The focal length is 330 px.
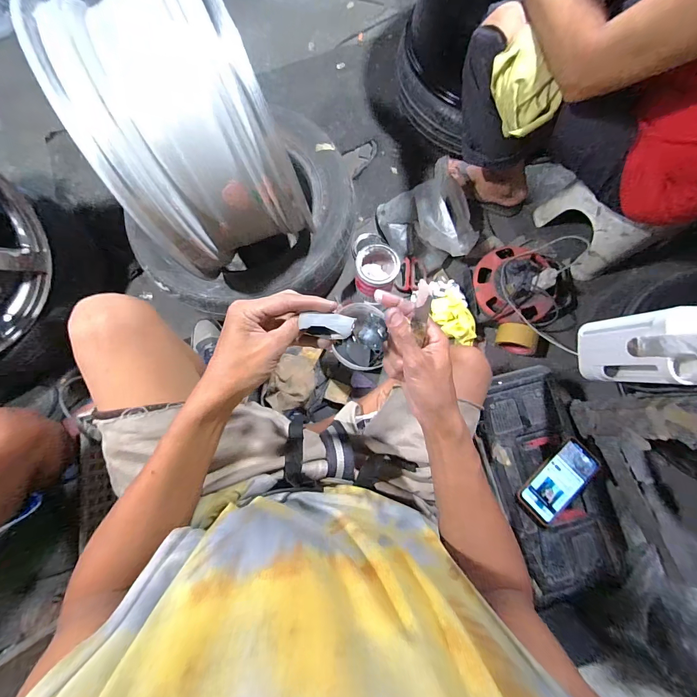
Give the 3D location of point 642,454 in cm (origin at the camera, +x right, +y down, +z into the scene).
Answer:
(72.6, 26.1, 82.2)

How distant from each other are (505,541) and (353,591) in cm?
21.4

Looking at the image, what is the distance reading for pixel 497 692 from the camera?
0.20 metres

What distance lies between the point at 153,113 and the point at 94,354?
331 millimetres

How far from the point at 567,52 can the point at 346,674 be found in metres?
0.75

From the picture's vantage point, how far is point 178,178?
0.49 meters

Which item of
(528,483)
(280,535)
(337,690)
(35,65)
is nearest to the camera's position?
(337,690)

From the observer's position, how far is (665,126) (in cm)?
52.5

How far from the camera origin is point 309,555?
0.918 ft

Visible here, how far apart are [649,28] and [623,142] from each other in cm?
21.3

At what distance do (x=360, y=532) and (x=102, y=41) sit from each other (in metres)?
0.68

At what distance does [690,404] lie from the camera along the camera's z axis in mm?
438

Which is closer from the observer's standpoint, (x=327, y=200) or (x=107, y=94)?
(x=107, y=94)

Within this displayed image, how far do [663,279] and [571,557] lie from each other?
2.238 feet

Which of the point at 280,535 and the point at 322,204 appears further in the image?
the point at 322,204

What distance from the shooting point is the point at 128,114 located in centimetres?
44.0

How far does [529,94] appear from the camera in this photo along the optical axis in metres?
0.55

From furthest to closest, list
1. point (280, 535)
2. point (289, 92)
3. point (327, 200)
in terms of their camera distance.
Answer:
point (289, 92) > point (327, 200) > point (280, 535)

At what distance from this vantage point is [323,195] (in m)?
0.80

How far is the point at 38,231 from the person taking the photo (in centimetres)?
70.4

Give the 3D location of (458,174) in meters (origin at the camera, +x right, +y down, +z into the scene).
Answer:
(0.309, -0.489, 0.933)

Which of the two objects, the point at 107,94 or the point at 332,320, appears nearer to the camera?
the point at 332,320

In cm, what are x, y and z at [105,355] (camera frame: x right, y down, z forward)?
(-27.9, 0.8, 38.1)
